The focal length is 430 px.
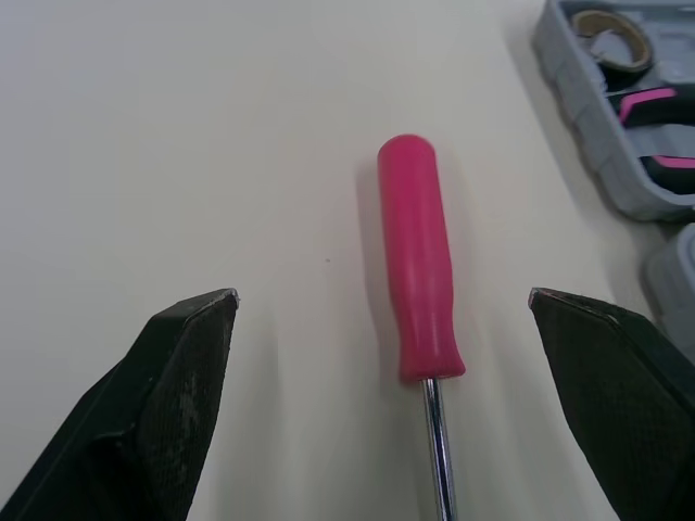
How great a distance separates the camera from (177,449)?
0.066m

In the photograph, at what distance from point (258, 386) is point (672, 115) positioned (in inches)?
7.91

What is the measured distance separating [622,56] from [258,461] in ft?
0.737

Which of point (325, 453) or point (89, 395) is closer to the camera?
point (89, 395)

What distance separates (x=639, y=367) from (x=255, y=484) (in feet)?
0.322

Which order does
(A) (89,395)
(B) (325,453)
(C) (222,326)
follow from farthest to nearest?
(B) (325,453) → (C) (222,326) → (A) (89,395)

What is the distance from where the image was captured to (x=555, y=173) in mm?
172

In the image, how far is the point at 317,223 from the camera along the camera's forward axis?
0.151m

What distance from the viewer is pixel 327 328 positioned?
137 millimetres

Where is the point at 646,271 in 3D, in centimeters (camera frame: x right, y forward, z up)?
(10.8, 15.4, -0.2)

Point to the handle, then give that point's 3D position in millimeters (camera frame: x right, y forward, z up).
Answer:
(418, 261), at (21, 133, 1)

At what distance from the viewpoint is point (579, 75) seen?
17.5cm

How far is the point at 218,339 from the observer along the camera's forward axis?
3.49 inches

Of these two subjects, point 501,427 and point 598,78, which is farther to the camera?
point 598,78

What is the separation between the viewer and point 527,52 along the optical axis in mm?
200

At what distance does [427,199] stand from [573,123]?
3.64 inches

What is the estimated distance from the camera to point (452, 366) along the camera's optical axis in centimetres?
12.5

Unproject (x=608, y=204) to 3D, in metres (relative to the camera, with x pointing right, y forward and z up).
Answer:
(0.103, 0.168, 0.024)
